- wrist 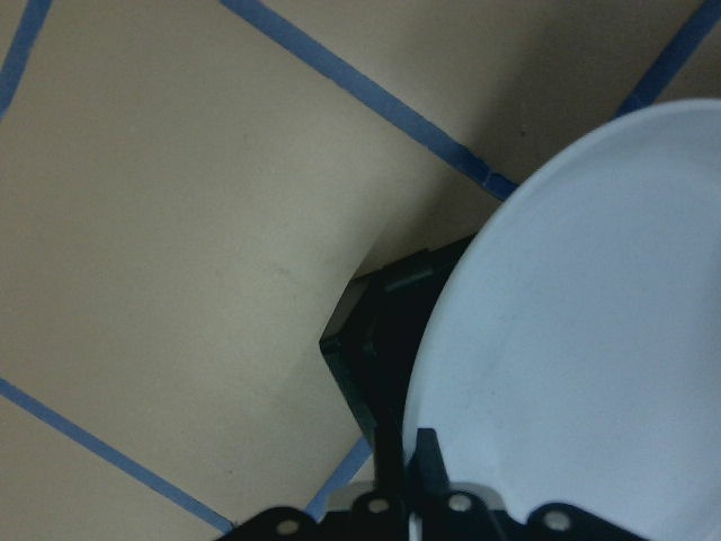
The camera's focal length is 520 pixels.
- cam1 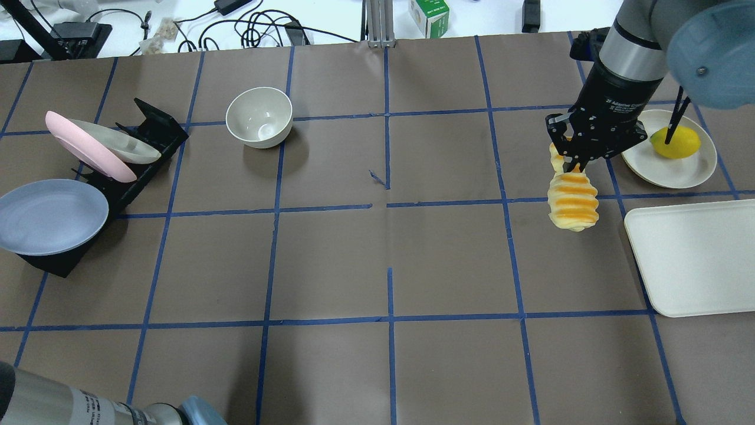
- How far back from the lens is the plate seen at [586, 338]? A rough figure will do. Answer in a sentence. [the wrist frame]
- Seen from the camera, the plate seen at [586, 338] lies at a depth of 20 centimetres.
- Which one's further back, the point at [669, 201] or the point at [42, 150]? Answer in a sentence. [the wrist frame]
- Comparing how far the point at [669, 201] and the point at [42, 150] are from the camera, the farther is the point at [42, 150].
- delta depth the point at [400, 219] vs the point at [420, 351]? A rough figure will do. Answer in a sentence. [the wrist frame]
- The depth of the point at [400, 219] minus the depth of the point at [420, 351] comes out to 6 centimetres.
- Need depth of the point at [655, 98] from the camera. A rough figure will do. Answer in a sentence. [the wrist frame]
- From the lens, the point at [655, 98] is about 21 centimetres away.
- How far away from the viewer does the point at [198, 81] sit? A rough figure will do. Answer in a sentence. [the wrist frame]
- The z-distance from the camera to the point at [198, 81] is 23 centimetres.
